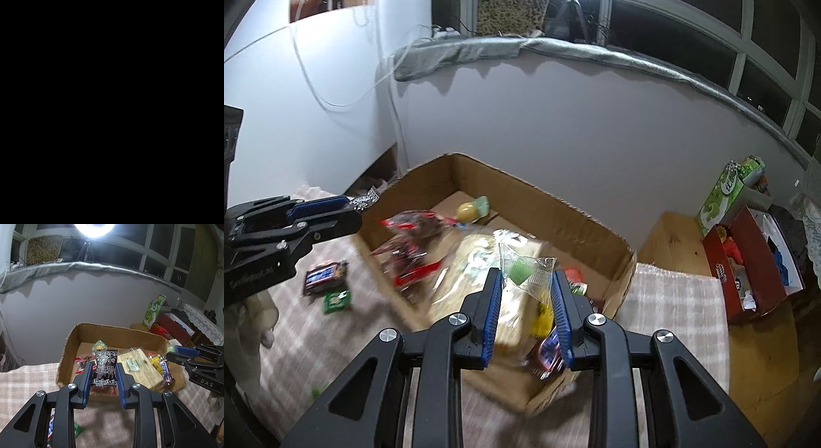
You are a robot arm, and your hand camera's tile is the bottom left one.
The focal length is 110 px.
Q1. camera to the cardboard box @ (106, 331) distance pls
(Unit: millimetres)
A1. 274 millimetres

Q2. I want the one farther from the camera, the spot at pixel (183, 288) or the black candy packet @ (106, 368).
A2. the spot at pixel (183, 288)

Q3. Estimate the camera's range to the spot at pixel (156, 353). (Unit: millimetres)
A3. 312 millimetres

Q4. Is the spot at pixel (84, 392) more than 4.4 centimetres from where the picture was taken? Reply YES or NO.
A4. YES

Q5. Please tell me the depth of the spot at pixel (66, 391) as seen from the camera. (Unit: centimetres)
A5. 6.8 centimetres

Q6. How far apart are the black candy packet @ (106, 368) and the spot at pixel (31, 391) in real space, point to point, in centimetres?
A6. 17.9 centimetres

